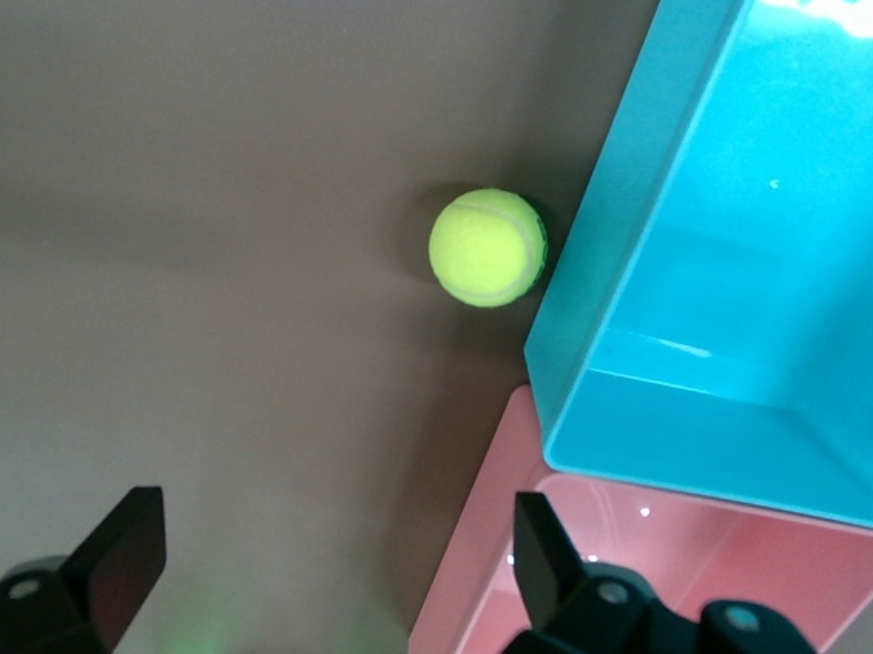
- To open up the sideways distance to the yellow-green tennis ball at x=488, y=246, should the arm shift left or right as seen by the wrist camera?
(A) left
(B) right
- A
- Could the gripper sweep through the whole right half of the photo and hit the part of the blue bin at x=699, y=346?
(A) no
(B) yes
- B
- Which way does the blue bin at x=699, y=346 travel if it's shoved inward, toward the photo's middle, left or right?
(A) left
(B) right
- A
